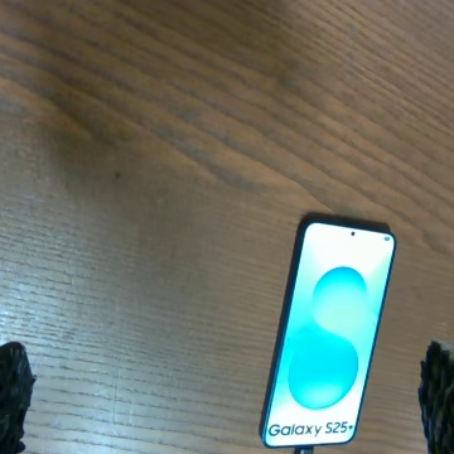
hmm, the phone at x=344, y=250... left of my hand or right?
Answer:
Right, judging by the image.
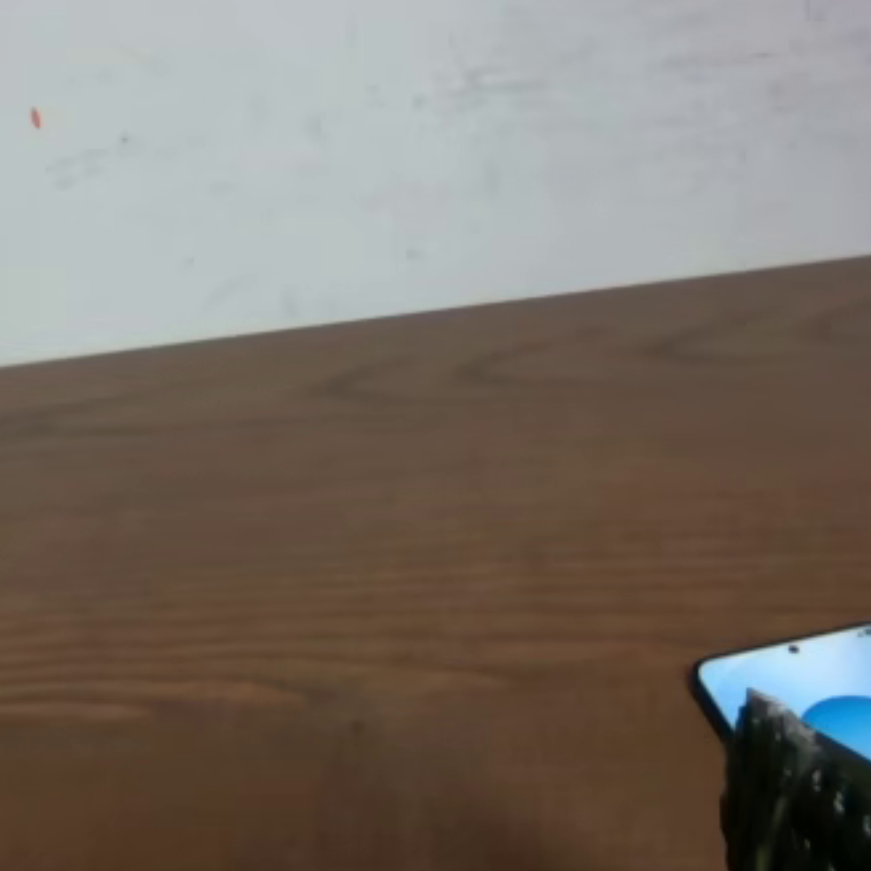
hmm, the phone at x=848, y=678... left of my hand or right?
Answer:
Right, judging by the image.
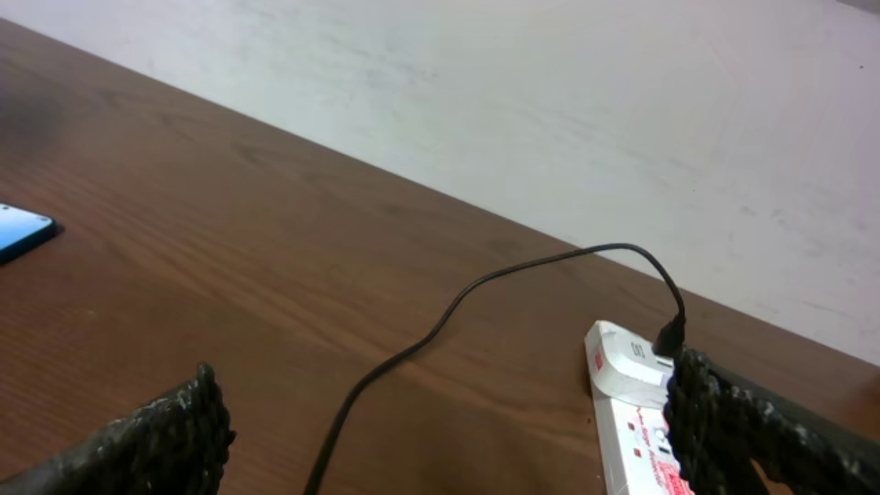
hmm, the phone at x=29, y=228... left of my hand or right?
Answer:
Left, judging by the image.
